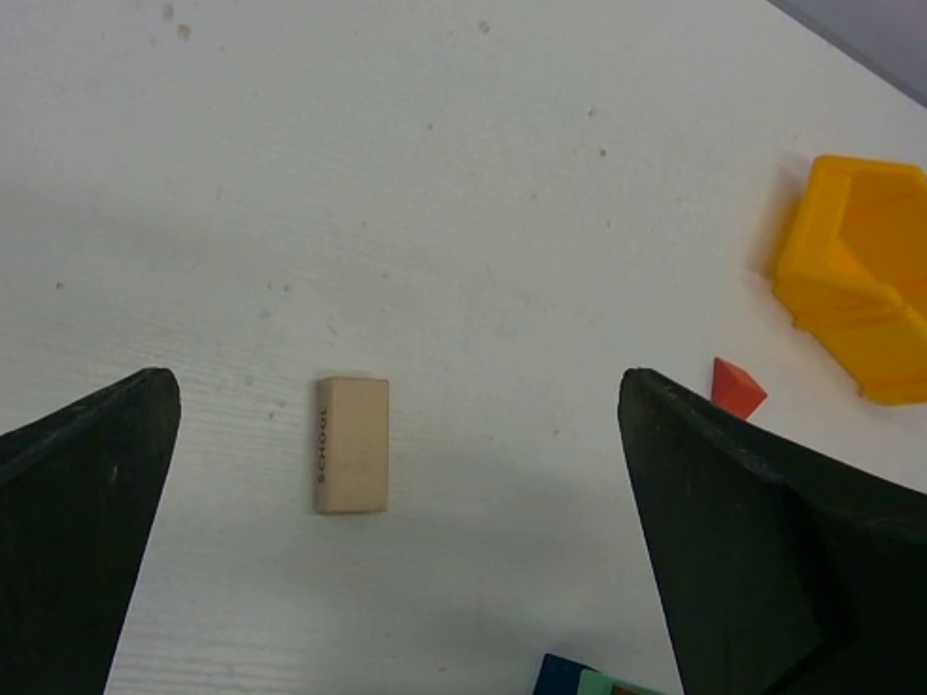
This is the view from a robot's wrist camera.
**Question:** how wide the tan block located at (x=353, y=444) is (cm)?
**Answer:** 3 centimeters

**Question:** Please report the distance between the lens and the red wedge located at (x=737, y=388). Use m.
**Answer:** 0.47 meters

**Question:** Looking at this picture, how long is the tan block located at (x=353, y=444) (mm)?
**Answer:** 59 millimeters

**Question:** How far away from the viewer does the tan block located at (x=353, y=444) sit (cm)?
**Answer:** 33 centimeters

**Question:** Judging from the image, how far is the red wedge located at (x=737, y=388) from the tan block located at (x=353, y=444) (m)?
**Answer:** 0.27 meters

